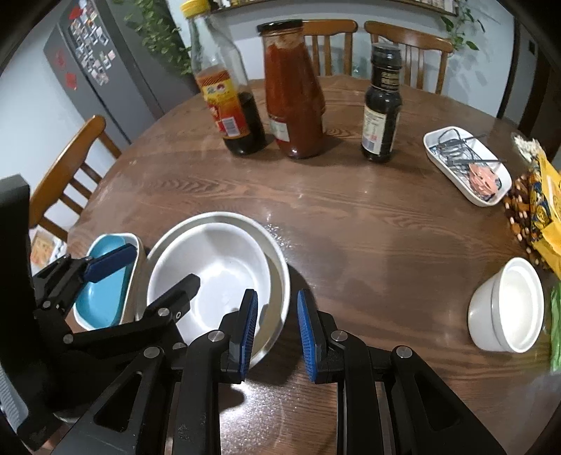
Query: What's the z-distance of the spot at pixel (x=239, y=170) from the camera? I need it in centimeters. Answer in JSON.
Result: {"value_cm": 29.6}
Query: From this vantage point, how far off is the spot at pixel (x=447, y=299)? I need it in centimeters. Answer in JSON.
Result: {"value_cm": 16.2}
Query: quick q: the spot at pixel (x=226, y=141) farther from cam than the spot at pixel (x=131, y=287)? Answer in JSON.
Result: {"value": true}
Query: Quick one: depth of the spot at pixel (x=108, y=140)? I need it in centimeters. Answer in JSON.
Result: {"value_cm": 51.6}
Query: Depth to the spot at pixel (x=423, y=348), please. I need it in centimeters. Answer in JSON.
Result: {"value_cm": 14.8}
